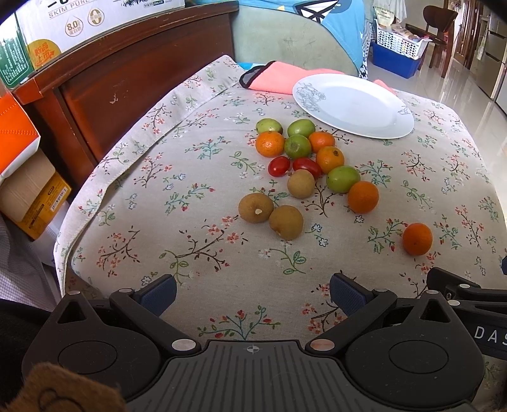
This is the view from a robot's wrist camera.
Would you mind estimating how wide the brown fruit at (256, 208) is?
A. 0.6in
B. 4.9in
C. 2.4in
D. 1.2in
D
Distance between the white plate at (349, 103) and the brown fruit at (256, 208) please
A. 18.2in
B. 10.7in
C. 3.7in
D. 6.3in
B
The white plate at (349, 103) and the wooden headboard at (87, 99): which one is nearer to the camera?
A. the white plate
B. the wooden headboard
B
